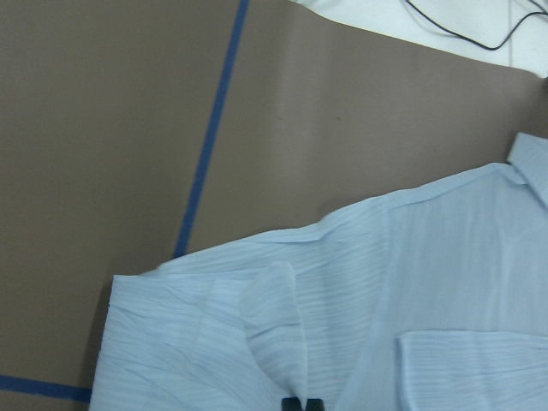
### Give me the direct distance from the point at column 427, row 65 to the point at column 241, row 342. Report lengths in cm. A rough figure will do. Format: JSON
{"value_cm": 36}

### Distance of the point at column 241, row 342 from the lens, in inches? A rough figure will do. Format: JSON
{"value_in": 13}

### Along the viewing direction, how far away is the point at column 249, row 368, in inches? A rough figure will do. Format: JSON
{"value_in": 13}

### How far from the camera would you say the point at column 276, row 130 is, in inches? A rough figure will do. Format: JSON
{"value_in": 15}

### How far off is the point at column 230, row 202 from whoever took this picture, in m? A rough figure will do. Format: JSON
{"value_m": 0.36}

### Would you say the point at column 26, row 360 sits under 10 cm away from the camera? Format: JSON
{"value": false}

